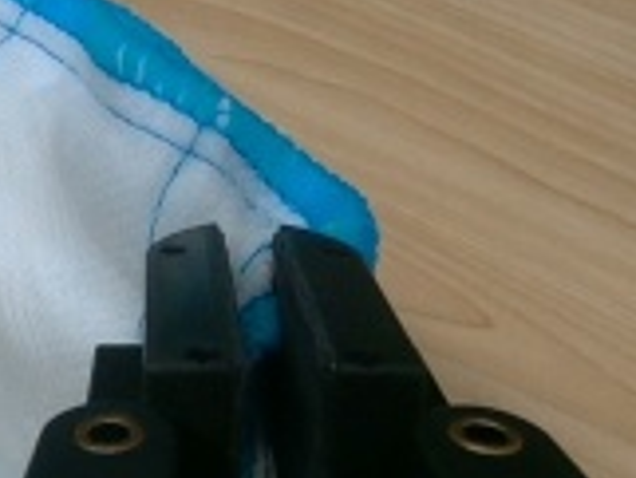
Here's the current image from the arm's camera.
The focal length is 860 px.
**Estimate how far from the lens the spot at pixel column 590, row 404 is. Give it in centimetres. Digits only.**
20.6

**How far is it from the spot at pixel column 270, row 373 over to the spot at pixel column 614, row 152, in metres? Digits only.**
0.190

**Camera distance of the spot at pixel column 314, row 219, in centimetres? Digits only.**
9.7

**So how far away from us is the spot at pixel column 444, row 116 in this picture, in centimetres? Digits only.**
25.9

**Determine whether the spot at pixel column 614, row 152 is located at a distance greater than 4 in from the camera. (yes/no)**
Yes.

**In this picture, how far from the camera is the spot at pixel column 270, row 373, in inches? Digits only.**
3.6

